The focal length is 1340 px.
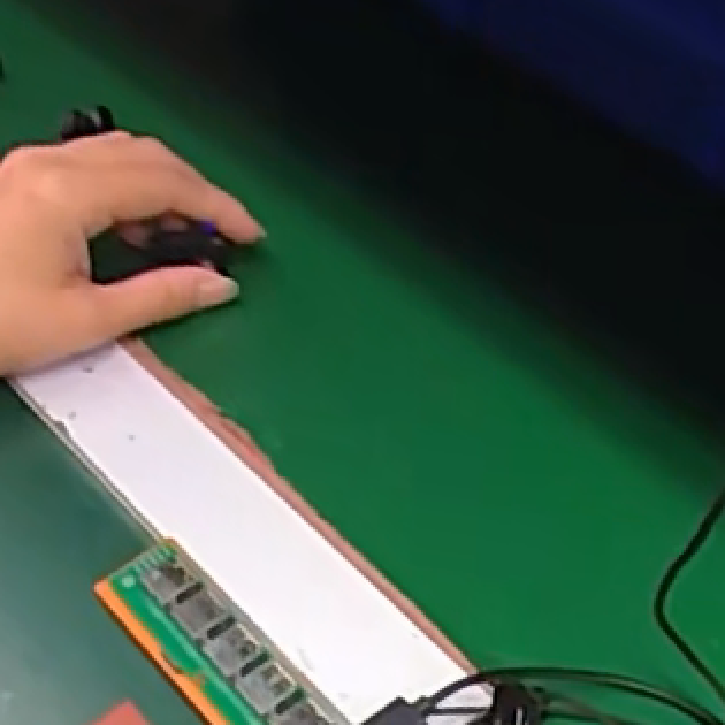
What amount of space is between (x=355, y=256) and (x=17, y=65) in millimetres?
195

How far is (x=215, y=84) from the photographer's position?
0.652 metres

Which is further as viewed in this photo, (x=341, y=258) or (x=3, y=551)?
(x=341, y=258)

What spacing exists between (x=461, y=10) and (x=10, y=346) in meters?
0.265

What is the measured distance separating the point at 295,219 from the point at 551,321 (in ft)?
0.386

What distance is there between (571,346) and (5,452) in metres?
0.208

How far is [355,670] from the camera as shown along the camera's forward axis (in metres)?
0.394

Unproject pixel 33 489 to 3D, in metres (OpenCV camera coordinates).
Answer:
(-0.115, 0.044, 0.464)

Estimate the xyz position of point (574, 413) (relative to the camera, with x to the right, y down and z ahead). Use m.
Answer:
(0.073, 0.018, 0.465)

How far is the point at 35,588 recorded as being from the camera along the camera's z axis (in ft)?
1.430

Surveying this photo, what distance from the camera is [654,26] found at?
0.493 metres

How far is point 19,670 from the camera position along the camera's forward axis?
415mm

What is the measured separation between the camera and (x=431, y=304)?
0.523 m

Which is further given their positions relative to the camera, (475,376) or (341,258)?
(341,258)

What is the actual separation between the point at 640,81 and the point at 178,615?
0.274 metres

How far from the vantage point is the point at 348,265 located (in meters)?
0.542

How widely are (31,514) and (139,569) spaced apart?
0.063m

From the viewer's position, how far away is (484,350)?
0.500 m

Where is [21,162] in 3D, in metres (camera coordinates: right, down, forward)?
(-0.120, -0.070, 0.482)

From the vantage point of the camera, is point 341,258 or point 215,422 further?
point 341,258

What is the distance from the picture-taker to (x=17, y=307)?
47.3cm
